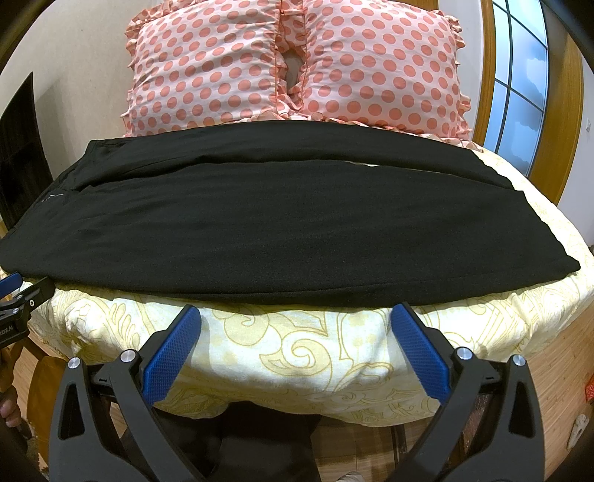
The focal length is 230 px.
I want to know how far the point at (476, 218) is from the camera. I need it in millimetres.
160

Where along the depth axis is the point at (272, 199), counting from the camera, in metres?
0.18

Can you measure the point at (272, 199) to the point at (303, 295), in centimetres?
10

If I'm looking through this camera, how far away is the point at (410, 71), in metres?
0.33

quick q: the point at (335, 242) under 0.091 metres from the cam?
No

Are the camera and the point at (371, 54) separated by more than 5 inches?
Yes

